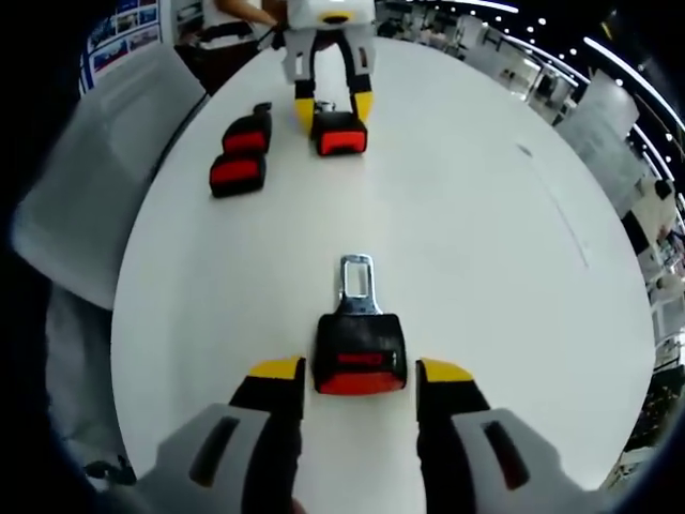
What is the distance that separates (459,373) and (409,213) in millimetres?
139

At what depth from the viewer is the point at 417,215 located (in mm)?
188

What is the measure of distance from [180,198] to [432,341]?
26.2 cm

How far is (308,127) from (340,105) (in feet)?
0.368

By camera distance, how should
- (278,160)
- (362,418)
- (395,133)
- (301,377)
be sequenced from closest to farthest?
(301,377), (362,418), (278,160), (395,133)

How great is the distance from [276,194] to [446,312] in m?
0.169

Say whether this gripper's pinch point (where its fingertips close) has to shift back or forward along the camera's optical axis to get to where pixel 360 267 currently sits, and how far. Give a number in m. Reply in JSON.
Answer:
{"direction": "forward", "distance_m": 0.032}

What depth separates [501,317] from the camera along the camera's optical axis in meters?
0.151

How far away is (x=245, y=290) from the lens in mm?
144

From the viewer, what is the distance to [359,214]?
18.2cm

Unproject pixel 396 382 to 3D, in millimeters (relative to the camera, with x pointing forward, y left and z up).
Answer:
(106, -24, -63)

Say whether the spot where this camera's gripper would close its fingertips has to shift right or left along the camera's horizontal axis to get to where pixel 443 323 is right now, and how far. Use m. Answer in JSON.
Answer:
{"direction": "right", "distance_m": 0.061}

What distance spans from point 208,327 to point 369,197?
166mm

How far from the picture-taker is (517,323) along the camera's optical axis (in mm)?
149

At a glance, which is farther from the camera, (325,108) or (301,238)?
(325,108)

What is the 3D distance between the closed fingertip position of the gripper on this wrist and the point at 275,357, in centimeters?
5.1

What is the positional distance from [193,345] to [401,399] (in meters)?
0.145

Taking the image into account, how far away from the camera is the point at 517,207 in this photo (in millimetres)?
216

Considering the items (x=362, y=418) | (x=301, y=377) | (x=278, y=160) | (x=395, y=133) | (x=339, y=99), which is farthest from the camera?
(x=339, y=99)

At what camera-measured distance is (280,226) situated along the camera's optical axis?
17.0 centimetres

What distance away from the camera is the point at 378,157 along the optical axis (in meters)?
0.220

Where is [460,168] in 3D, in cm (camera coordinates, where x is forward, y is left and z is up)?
(23.1, -13.1, 11.2)

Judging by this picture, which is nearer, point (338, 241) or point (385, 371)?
point (385, 371)

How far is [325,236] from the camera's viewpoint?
17.0cm

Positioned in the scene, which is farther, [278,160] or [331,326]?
[278,160]

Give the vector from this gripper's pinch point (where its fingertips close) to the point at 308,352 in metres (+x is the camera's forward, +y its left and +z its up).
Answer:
(0.005, 0.030, 0.006)

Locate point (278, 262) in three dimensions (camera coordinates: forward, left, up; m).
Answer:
(0.156, 0.052, 0.000)
